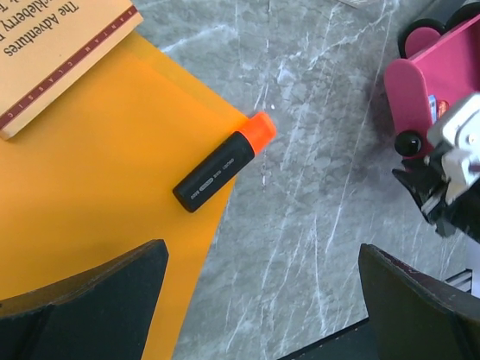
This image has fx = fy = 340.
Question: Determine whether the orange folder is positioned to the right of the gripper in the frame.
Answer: No.

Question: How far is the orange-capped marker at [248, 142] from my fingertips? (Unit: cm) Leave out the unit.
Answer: 14.9

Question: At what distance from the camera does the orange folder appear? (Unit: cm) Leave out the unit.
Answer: 21.4

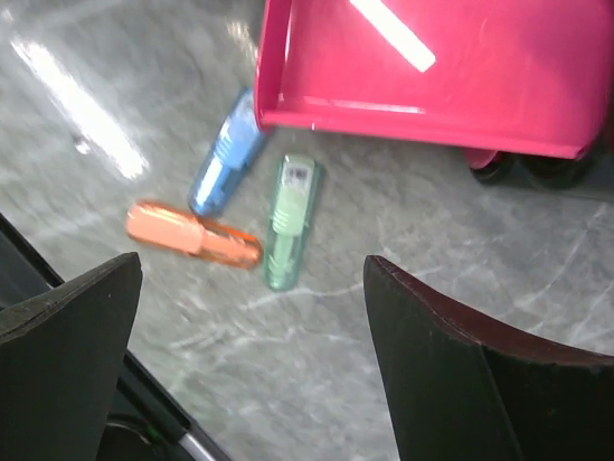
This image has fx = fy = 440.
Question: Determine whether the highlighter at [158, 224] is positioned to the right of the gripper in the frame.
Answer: No.

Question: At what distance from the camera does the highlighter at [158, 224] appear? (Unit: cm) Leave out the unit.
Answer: 27.6

